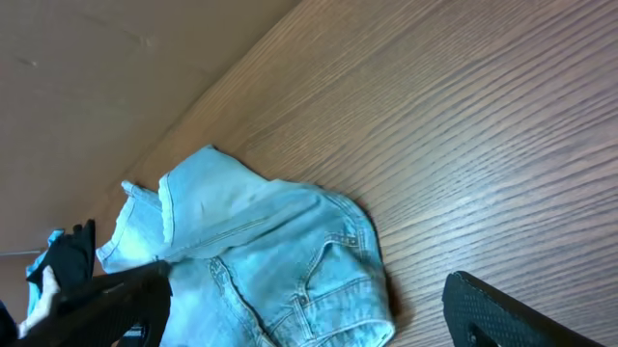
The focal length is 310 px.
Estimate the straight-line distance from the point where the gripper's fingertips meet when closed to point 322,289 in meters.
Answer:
0.288

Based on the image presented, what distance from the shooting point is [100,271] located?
70.0 cm

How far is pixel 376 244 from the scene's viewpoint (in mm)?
346

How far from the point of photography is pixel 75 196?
73.7cm

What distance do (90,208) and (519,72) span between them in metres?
0.922

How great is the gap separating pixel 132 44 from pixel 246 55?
17.3 cm

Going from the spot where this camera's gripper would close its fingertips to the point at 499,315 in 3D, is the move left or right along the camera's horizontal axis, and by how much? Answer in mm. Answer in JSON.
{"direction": "right", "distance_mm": 43}

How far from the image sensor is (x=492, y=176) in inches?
11.54

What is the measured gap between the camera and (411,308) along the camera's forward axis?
314 mm

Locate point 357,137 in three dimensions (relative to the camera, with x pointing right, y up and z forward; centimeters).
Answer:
(6.3, 4.3, 38.4)

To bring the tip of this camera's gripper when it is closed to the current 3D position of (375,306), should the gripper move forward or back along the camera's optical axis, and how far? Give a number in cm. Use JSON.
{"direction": "forward", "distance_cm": 22.3}

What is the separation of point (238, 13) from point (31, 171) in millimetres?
510

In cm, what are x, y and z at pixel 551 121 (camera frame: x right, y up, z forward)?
(21.7, 4.5, 27.4)

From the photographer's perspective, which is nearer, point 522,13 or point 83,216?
point 522,13

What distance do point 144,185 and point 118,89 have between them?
0.220 metres

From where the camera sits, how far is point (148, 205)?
1.986 feet

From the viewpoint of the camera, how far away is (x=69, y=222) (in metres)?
0.834

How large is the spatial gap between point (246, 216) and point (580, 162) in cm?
36.8

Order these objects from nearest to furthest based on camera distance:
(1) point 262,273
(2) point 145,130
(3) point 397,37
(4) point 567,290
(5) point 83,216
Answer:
(4) point 567,290 < (3) point 397,37 < (1) point 262,273 < (2) point 145,130 < (5) point 83,216

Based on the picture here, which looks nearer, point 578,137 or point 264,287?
point 578,137

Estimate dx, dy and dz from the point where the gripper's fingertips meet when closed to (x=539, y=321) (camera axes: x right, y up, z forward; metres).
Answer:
(0.047, 0.005, -0.032)

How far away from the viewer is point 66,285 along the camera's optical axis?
726 mm

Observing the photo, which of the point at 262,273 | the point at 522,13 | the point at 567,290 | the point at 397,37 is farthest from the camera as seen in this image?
the point at 262,273

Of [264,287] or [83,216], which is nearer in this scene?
[264,287]

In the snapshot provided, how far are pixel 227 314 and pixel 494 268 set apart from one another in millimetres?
340

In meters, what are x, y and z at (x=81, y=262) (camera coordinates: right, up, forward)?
(-0.519, -0.209, 0.716)

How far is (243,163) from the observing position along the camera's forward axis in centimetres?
49.3
